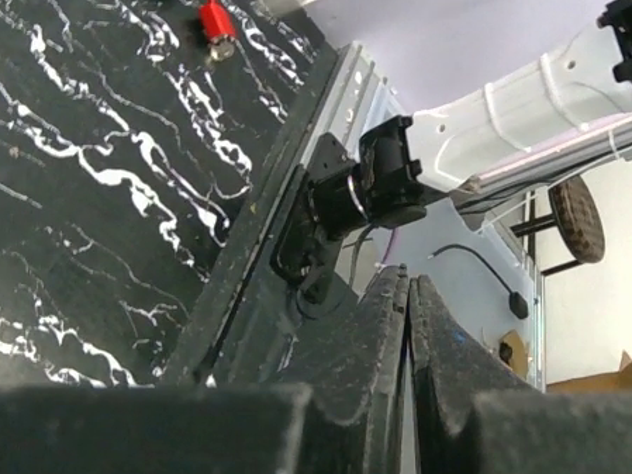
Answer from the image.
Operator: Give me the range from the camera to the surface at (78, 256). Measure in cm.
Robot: Its depth is about 43.2 cm.
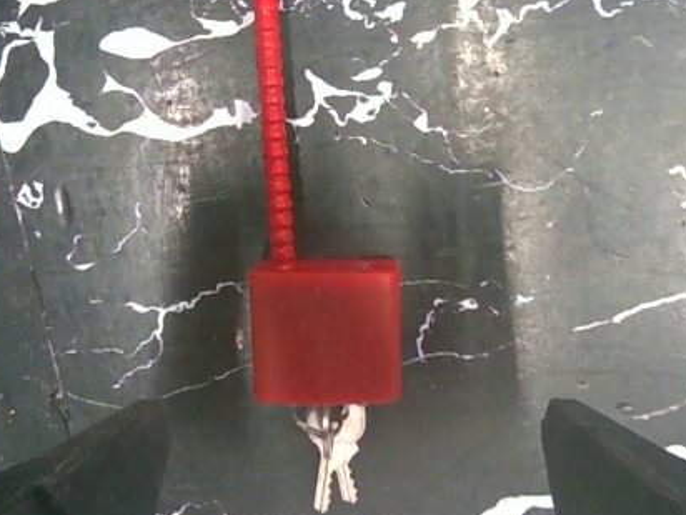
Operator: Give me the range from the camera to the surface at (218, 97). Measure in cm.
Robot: Its depth is about 16.7 cm.
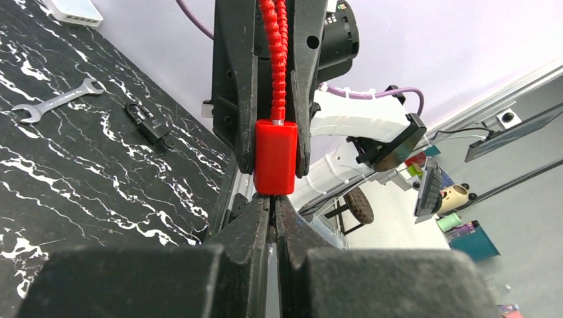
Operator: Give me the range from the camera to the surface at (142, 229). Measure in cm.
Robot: Its depth is about 48.4 cm.
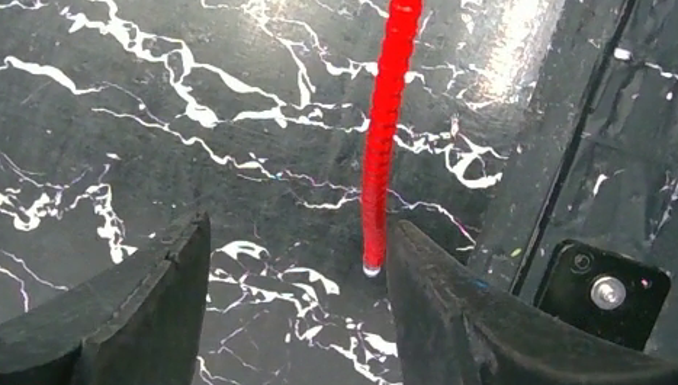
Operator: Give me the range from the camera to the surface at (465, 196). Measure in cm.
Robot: Its depth is about 38.8 cm.
